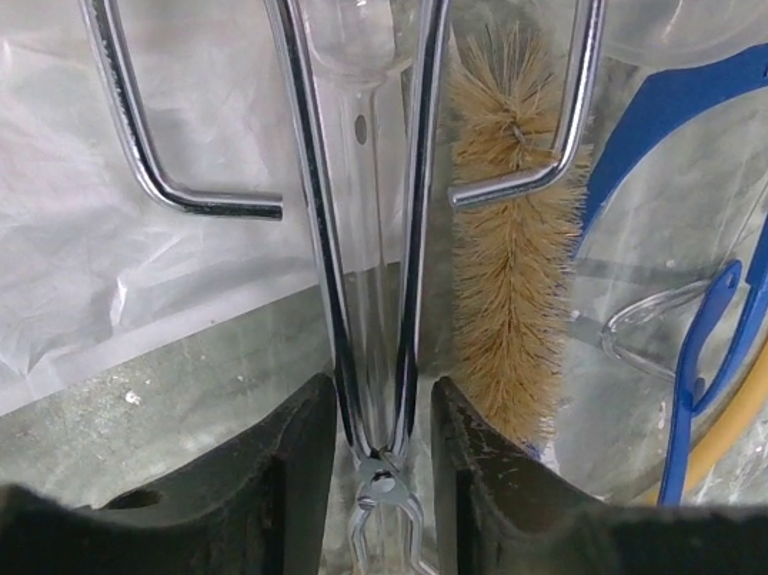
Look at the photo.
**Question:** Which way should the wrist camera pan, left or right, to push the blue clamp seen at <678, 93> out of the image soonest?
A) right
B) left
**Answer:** B

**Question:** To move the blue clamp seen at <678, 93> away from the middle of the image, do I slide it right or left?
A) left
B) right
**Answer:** B

